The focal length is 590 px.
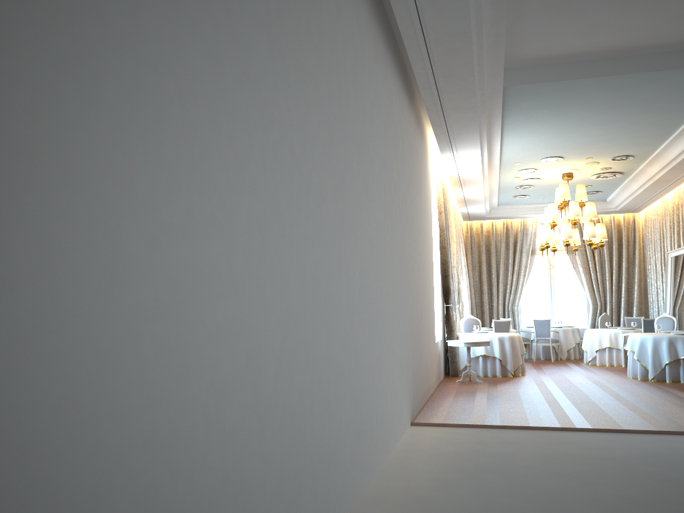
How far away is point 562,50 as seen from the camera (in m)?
7.43

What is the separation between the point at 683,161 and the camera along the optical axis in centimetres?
1109

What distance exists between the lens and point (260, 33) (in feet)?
9.03

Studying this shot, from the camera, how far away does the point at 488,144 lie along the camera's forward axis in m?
10.4

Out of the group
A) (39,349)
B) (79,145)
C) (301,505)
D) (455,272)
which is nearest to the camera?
(39,349)

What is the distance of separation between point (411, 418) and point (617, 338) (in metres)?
8.62

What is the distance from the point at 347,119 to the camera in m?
4.42

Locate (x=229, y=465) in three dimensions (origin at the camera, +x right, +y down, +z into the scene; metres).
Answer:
(-0.43, 0.80, 2.27)

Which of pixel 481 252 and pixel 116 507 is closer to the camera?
pixel 116 507

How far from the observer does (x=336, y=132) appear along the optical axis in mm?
4087

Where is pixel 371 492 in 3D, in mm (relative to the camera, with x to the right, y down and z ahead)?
(225, 1789, 4487)

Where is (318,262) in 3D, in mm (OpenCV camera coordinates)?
(-141, 34, 3534)

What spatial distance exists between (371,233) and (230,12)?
2.91 meters

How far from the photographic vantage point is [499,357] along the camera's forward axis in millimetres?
11758

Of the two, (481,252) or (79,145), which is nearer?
(79,145)

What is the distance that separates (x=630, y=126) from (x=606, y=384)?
4450 mm

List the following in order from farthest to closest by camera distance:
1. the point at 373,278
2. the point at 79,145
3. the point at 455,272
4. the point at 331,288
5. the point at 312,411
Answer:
the point at 455,272, the point at 373,278, the point at 331,288, the point at 312,411, the point at 79,145

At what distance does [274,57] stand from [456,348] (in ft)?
32.8

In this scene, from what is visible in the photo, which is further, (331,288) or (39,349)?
(331,288)

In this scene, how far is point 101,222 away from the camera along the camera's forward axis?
1574 millimetres

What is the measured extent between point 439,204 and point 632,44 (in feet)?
16.9

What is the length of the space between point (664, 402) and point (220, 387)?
808cm

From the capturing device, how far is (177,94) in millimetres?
1984
